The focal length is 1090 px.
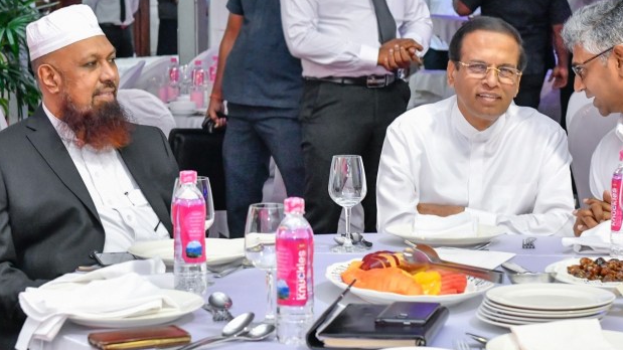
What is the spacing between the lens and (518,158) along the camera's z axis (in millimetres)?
3547

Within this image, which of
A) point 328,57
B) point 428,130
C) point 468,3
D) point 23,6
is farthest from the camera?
point 23,6

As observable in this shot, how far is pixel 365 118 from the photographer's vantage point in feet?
15.0

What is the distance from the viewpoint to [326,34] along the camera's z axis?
4.59 meters

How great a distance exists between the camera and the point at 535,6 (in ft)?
20.6

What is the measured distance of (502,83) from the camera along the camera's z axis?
3490 mm

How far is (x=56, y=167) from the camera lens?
2.78m

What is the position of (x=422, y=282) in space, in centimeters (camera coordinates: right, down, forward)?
(21, 21, 211)

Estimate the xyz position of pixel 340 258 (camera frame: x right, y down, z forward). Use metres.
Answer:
(0.07, 0.20, 2.58)

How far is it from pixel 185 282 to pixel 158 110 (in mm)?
3295

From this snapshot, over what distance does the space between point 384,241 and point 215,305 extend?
34.5 inches

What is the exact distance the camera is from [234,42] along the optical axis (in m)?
5.21

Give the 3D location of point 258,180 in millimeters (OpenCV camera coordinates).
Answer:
(-251, 26, 5114)

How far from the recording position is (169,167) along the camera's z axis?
122 inches

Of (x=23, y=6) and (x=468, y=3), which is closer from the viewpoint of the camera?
(x=468, y=3)

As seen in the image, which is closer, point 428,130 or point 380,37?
point 428,130

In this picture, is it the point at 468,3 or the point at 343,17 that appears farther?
the point at 468,3

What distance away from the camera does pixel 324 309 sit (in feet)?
6.85

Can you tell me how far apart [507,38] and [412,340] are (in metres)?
1.96

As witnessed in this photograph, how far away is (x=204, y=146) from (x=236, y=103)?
24.1 inches

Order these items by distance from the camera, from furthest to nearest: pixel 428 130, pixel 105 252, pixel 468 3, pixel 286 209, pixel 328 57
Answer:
1. pixel 468 3
2. pixel 328 57
3. pixel 428 130
4. pixel 105 252
5. pixel 286 209

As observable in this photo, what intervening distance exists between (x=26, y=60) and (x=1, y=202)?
5.72 metres

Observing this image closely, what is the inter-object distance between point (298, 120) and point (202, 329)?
3.02 metres
